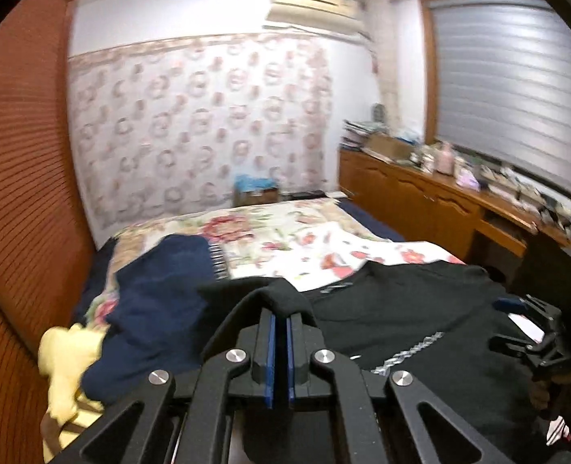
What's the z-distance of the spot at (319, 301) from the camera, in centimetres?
38.2 centimetres, roughly.
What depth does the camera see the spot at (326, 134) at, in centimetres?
217.2 centimetres from the camera.
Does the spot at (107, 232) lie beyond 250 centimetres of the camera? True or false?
False.
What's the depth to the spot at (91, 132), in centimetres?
It's roughly 139.7 centimetres from the lens.
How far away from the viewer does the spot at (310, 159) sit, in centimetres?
Its depth is about 218.8 centimetres.
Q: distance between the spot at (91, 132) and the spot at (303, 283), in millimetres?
I get 2014 millimetres.
